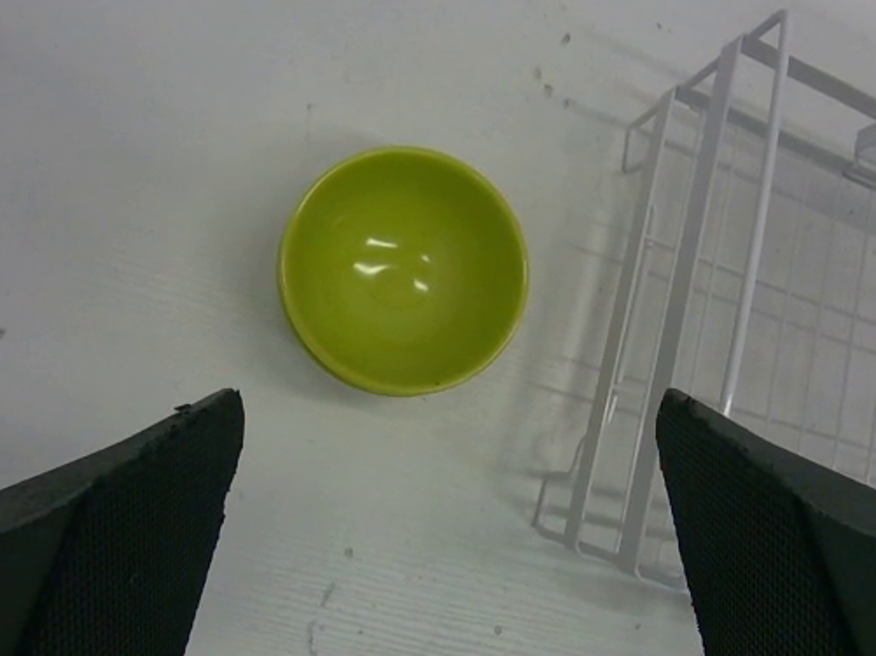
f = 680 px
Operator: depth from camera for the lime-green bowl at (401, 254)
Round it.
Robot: Approximately 0.34m.
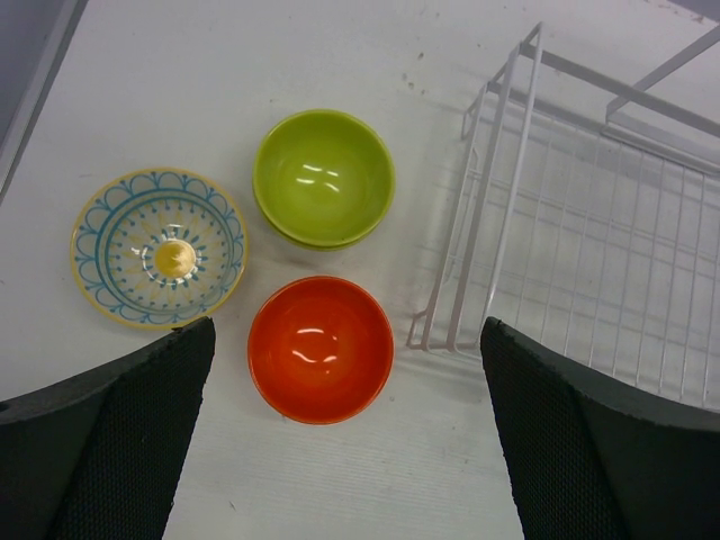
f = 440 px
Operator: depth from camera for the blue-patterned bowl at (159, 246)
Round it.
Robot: Approximately 0.35m.
